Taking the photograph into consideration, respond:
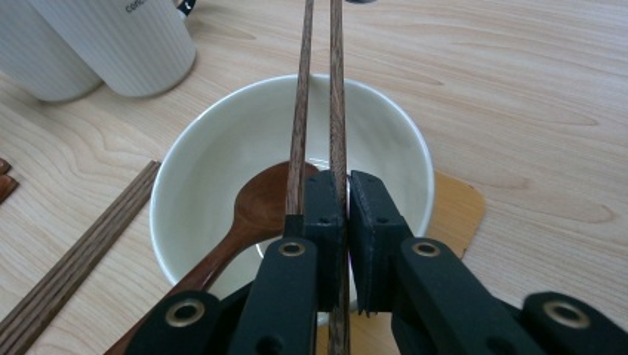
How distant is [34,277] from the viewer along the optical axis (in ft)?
0.687

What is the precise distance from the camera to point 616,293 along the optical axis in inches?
6.04

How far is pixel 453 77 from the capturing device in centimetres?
23.9

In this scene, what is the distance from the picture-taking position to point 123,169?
246mm

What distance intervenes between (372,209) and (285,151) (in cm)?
11.8

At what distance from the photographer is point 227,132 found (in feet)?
0.567

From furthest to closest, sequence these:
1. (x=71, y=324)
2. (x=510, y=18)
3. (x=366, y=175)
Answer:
(x=510, y=18), (x=71, y=324), (x=366, y=175)

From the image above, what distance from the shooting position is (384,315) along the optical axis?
0.163 meters

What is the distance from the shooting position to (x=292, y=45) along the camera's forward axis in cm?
28.9

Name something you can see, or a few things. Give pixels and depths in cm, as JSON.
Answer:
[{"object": "coaster", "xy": [453, 212], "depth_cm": 18.3}, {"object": "spoon", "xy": [254, 212], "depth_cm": 15.4}, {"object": "white bowl", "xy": [224, 148], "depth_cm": 17.5}]

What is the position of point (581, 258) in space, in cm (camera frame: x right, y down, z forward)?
(13.8, 4.2, 16.4)

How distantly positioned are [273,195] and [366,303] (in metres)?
0.097

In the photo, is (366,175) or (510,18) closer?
(366,175)

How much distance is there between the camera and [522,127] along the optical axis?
0.208 m

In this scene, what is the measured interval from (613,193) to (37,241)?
0.365m

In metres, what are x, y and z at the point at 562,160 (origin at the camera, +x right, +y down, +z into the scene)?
(0.150, -0.010, 0.192)

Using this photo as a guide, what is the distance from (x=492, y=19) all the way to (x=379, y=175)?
0.196 m

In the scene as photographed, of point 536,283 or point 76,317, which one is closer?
point 536,283
